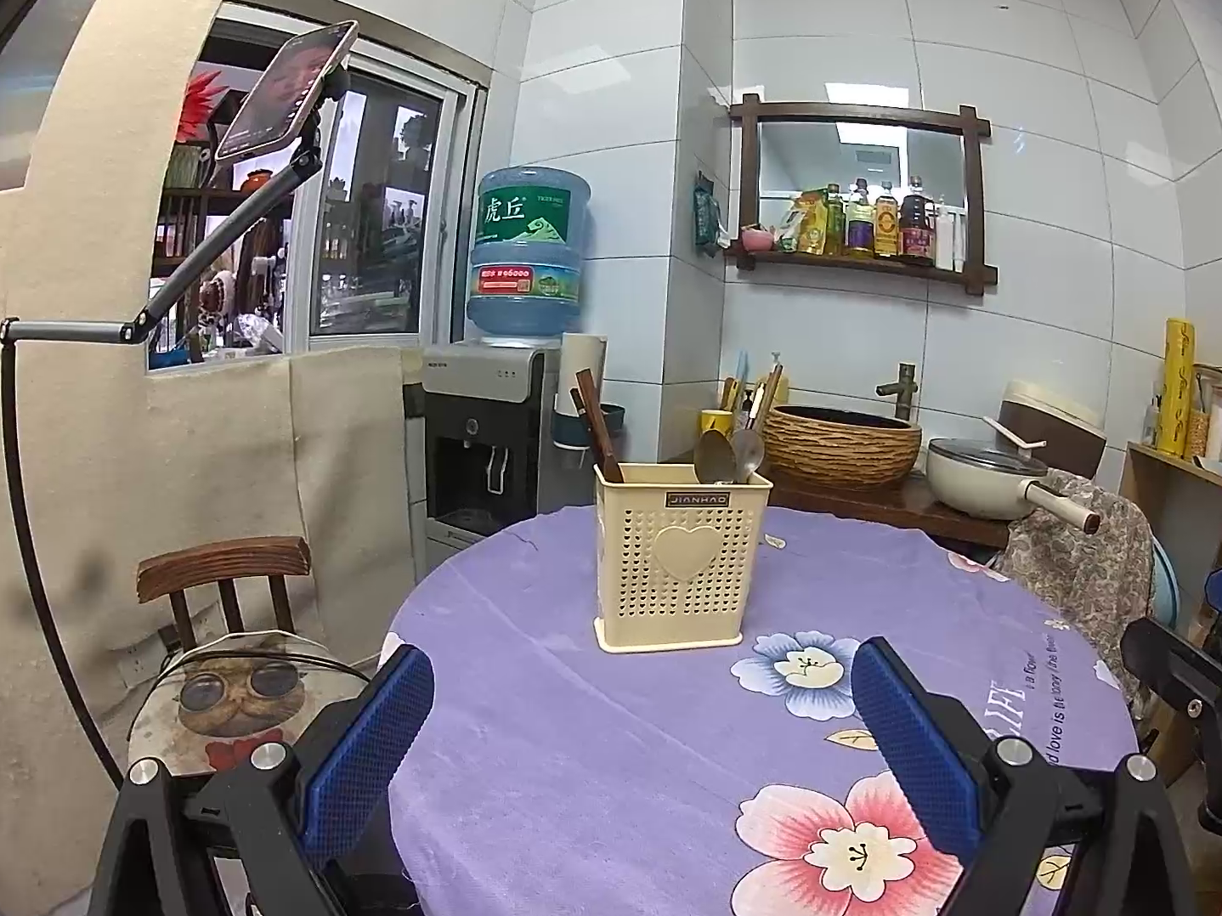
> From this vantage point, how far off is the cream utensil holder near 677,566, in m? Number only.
0.430
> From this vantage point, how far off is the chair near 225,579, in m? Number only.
0.502
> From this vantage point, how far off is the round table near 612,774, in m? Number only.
0.302
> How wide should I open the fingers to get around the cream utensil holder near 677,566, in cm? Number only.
13.5
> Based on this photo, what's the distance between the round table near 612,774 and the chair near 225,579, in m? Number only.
0.557
